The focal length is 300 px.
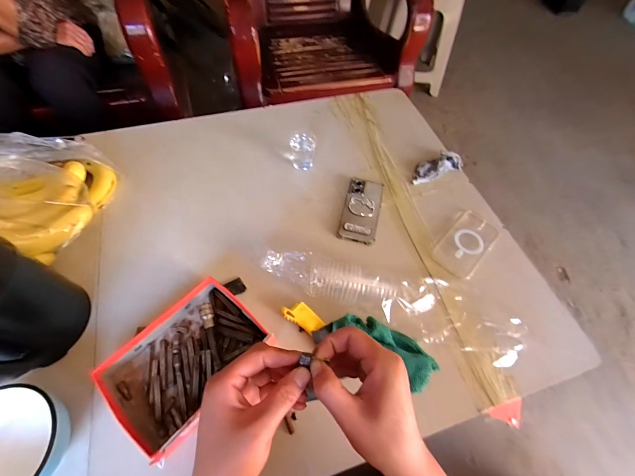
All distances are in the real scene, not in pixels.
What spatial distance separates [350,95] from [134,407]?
0.86 m

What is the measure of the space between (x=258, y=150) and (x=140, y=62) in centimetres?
56.4

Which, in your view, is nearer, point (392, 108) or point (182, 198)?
point (182, 198)

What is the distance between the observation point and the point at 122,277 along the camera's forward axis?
1.774 ft

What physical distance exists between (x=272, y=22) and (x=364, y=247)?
1.21 m

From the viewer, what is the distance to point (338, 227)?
0.61 m

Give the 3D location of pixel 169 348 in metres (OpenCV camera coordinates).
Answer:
(-0.230, 0.173, 0.472)

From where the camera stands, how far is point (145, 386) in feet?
1.47

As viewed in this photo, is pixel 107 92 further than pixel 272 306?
Yes

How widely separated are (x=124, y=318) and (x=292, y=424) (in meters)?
0.32

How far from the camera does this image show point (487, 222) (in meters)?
0.65

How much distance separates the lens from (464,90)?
1.61 m

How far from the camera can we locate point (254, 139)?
0.73 m

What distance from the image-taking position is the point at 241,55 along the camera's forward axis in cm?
95.9

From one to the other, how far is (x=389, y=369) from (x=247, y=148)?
611 millimetres

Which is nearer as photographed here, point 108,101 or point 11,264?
point 11,264

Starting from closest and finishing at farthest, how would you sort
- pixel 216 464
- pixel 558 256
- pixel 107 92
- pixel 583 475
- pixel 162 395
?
pixel 216 464, pixel 162 395, pixel 583 475, pixel 107 92, pixel 558 256

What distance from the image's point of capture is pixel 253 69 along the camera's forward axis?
1.01m

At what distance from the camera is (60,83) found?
2.868 ft

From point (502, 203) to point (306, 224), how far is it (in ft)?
3.21

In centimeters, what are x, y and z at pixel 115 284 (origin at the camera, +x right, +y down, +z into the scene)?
(-35.6, 8.1, 53.3)

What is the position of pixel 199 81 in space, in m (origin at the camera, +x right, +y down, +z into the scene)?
(-0.598, -0.790, 1.534)

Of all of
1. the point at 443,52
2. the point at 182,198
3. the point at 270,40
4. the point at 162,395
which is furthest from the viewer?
the point at 443,52
